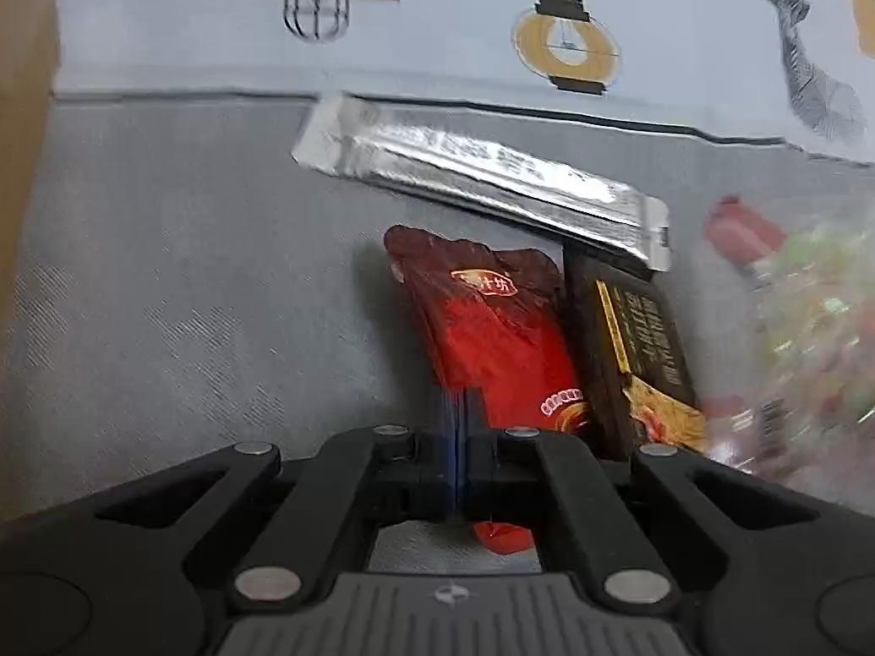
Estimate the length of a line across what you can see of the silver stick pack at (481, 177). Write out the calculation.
Physical size ≈ 16.5 cm
Edges: (306, 125), (667, 233)
Size in the image = sqrt((667 - 306)^2 + (233 - 125)^2) = 377 px
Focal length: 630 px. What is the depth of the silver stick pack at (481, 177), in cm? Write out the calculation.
Distance from the camera = focal length * physical size / size in the image = 630 * 16.5 / 377 = 27.6 cm
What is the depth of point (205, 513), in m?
0.073
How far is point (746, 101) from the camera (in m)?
0.386
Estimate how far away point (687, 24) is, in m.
0.376
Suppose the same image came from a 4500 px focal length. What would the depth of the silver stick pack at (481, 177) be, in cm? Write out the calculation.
Distance from the camera = focal length * physical size / size in the image = 4500 * 16.5 / 377 = 196.9 cm
